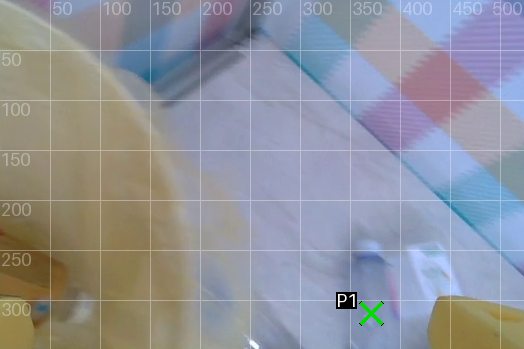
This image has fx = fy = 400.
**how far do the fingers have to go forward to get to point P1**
About 27 centimeters

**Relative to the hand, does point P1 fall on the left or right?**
Right

